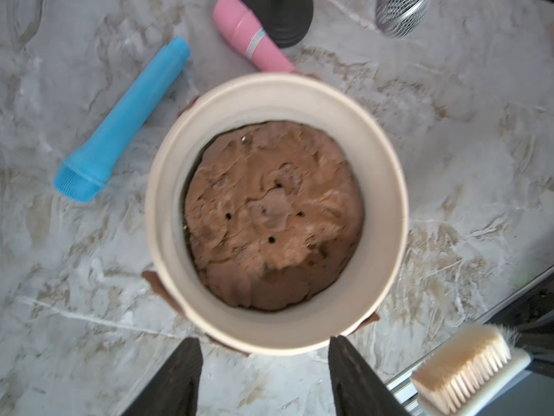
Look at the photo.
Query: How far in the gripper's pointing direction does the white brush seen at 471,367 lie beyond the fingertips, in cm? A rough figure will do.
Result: 5
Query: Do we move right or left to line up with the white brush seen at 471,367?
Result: right
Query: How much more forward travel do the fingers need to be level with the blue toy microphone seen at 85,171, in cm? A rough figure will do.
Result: 20
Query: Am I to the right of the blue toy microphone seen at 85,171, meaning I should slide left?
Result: Yep.
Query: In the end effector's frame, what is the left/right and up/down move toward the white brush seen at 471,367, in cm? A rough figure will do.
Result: right: 16 / down: 9
